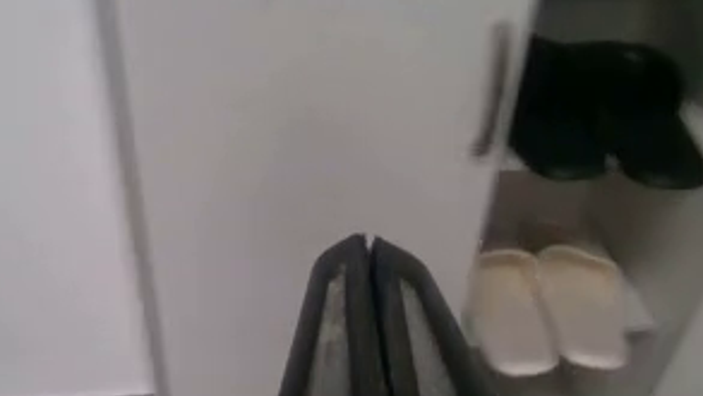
Operator: what is distance of pixel (514,382) to the camera
In inches, please. Return JSON.
Robot: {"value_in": 38.2}
Operator: In terms of distance from the camera, by what margin does pixel (677,258) exceed pixel (130,78) (inches)? Return JSON.
Robot: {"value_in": 12.2}
Operator: Please estimate how far pixel (409,10) lies from pixel (320,162). In inches, please. Return JSON.
Robot: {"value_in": 4.2}
Operator: Camera-to-pixel (279,135) range (inches)? Return JSON.
Robot: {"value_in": 19.1}
Operator: Could you check if pixel (409,10) is closer to the camera than 11 in? Return JSON.
Robot: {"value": false}
